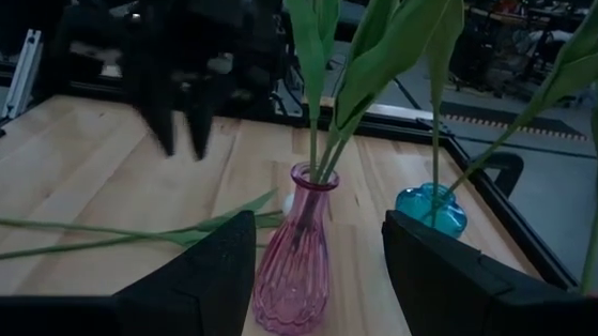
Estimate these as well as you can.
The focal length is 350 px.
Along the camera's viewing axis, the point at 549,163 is 265.5 cm out.
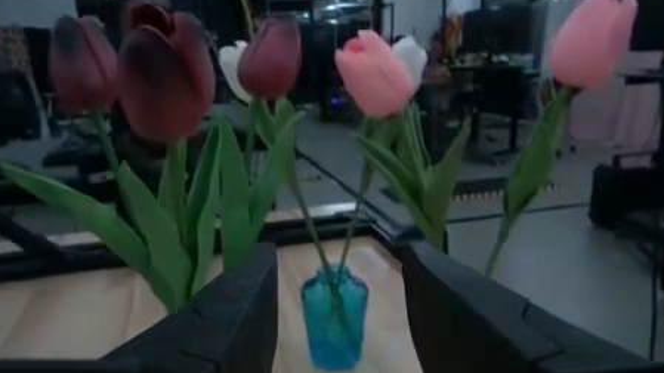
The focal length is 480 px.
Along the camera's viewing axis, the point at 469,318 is 7.5 cm out.
